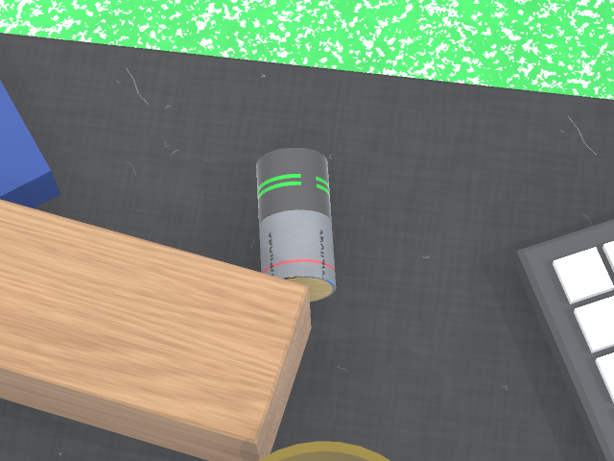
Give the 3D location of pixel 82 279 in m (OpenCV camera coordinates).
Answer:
(-0.075, 0.016, 0.492)

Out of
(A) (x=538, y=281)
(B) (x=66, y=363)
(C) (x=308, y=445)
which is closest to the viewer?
(C) (x=308, y=445)

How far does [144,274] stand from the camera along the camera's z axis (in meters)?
0.492

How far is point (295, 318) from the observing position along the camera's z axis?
19.08 inches

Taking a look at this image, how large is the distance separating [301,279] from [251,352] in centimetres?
4.2

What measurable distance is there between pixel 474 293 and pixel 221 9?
865mm

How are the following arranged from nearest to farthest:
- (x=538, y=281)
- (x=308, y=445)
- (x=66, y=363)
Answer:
(x=308, y=445), (x=66, y=363), (x=538, y=281)

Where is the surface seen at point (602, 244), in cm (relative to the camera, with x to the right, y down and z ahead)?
(10.4, 0.5, 52.4)

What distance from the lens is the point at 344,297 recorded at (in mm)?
533

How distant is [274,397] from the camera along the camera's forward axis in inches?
18.96

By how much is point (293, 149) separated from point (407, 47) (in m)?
0.824

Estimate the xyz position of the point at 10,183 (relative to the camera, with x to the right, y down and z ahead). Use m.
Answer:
(-0.107, -0.017, 0.532)

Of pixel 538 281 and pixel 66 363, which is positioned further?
pixel 538 281

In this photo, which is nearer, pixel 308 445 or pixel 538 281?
pixel 308 445

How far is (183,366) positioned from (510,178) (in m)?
0.150

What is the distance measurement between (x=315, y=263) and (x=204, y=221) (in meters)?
0.055

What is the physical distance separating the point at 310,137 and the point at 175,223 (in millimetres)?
61

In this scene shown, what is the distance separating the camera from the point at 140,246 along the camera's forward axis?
0.496 m

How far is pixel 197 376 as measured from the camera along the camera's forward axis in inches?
18.79

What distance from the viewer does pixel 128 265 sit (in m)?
0.493

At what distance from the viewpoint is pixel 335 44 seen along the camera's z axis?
1.339 meters

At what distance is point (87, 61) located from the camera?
1.886 feet
